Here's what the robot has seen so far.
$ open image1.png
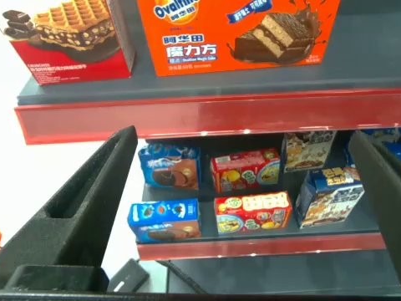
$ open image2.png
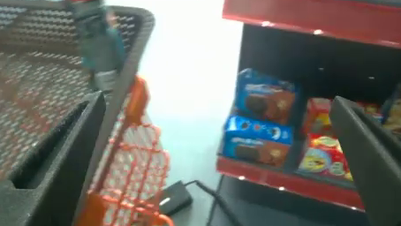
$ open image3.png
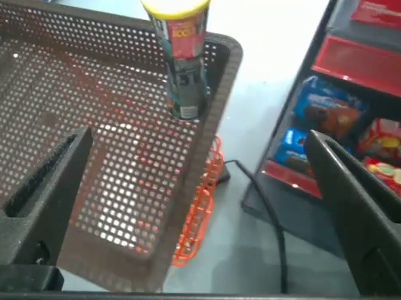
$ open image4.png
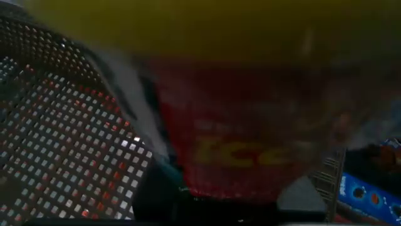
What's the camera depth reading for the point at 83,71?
Approx. 10.4 inches.

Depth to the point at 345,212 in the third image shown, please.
Approx. 4.0 inches.

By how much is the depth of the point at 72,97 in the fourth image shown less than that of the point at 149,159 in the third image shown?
5.5 inches.

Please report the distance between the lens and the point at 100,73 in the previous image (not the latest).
Approx. 18.7 inches.

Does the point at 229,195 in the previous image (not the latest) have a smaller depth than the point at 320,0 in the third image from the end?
No.

